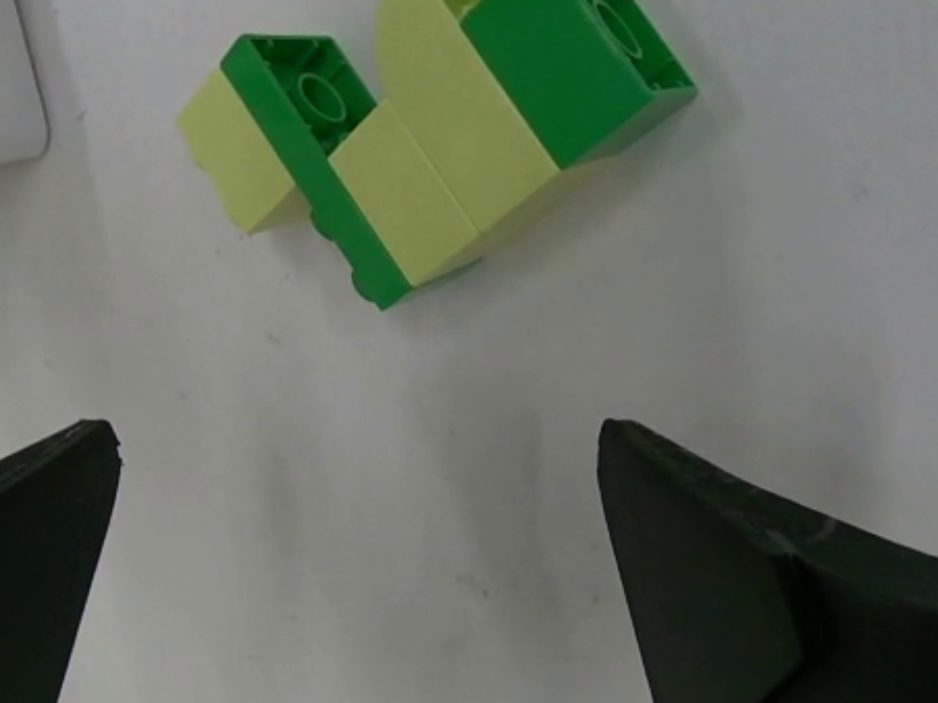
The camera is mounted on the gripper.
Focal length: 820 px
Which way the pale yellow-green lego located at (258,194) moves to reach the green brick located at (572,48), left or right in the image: right.
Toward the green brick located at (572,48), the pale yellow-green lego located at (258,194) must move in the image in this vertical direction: up.
